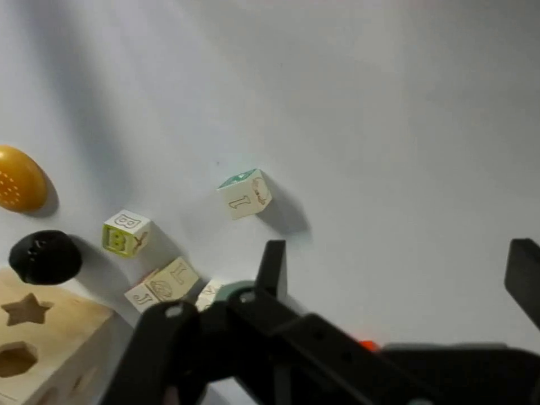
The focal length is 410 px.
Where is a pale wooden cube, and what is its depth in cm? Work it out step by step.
Location: (244, 192)
Endpoints: (224, 203), (266, 185)
Size in pixels = √((266 − 224)² + (203 − 185)²) = 46 px
Actual size ≈ 3.8 cm
Distance from the camera = focal length × actual size / size in pixels = 410 × 3.8 / 46 = 33.9 cm
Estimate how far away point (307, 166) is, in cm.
35.1
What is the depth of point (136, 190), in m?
0.399
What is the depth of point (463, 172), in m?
0.326
